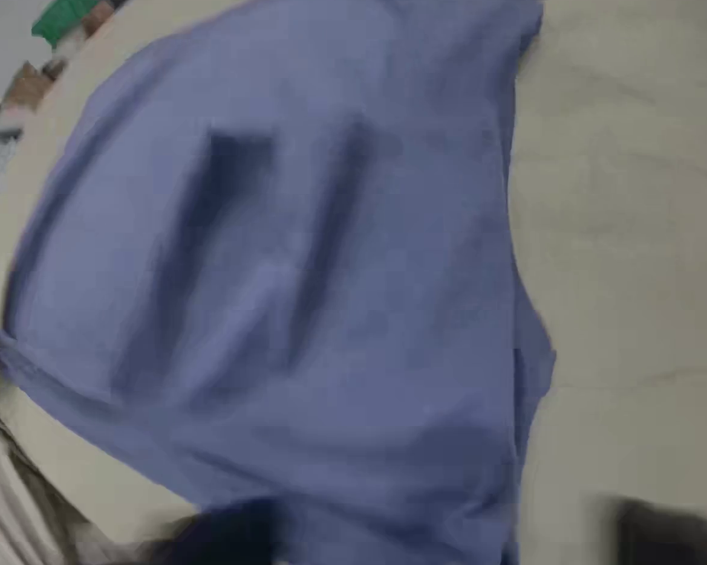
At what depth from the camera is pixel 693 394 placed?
10.7 cm

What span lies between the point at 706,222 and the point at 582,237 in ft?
0.281

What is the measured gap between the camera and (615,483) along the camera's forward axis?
0.112 m

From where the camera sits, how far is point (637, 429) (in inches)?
4.54

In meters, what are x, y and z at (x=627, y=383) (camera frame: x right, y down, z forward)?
(0.130, 0.045, 0.123)

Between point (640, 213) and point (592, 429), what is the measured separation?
122mm

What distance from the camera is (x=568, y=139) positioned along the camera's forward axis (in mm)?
162

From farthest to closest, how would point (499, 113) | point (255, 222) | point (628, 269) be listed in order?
point (255, 222), point (499, 113), point (628, 269)

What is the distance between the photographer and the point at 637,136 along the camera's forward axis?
14.9cm

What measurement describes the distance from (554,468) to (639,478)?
0.160ft

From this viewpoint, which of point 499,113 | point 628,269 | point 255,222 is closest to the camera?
point 628,269

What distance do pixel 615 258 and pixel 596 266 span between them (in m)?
0.013

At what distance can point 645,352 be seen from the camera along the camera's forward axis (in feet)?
0.405

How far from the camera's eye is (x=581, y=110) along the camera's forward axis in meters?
0.165

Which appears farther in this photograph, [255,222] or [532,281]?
[255,222]

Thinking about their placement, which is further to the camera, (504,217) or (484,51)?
(484,51)

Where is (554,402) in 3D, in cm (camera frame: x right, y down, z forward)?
(9.3, 5.5, 13.4)

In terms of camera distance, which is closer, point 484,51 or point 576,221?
point 576,221

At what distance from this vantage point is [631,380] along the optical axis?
12.3cm

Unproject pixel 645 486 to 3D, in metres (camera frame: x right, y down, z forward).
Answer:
(0.141, 0.098, 0.105)

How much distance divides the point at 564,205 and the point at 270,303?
17.1 cm

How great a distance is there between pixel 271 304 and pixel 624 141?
23.0 cm

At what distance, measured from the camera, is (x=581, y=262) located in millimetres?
147
